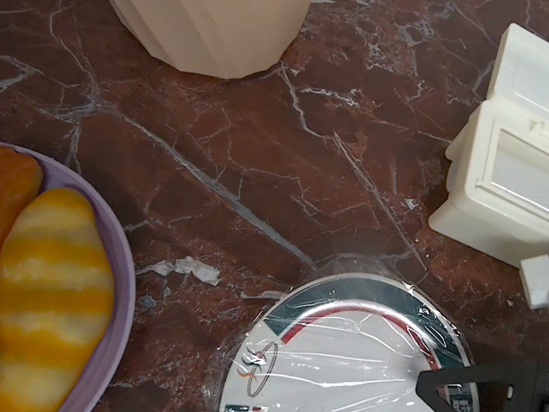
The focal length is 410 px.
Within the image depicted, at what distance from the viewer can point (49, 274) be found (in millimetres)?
268

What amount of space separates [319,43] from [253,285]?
226 mm

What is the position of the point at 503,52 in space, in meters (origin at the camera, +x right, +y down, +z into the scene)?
(0.191, -0.122, 0.308)

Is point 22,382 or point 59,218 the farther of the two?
point 59,218

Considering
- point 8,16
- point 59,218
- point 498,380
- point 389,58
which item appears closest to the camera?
point 498,380

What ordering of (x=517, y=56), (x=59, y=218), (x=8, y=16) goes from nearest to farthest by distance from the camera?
(x=59, y=218)
(x=517, y=56)
(x=8, y=16)

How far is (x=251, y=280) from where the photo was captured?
0.32 m

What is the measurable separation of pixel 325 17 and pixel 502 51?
17.8cm

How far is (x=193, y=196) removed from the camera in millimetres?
336

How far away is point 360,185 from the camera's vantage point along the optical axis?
352 mm

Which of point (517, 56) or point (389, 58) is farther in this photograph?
point (389, 58)

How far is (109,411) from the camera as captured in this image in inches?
11.17

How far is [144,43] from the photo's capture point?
35.8 centimetres

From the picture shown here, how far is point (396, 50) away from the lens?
1.338 feet

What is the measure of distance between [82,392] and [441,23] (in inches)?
17.47

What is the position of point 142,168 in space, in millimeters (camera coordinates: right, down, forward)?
(-93, -26, 341)

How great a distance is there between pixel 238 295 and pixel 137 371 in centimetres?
7.6

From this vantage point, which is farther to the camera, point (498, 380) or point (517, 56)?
point (517, 56)

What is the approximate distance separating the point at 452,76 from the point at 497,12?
0.13 meters

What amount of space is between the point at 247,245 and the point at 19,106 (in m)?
0.18

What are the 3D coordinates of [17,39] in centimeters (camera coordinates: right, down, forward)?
(-18.4, -11.7, 36.8)

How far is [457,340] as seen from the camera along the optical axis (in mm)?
295

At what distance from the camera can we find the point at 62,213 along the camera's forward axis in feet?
0.94
